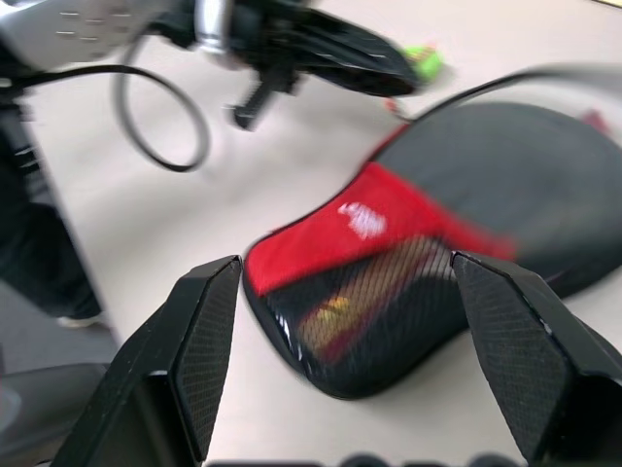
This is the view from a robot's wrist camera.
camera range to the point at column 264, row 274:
233 mm
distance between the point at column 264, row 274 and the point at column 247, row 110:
104 mm
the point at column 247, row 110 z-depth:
241 mm
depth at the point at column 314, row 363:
200 mm
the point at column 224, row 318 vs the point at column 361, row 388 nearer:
The point at column 224, row 318
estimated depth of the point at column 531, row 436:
70 mm
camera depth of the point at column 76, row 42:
229 mm
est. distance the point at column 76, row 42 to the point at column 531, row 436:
285 mm
